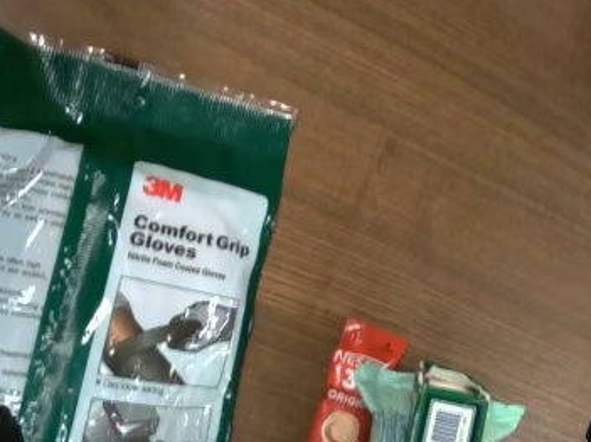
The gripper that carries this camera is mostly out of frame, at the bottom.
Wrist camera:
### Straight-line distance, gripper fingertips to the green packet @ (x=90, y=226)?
about 152 millimetres

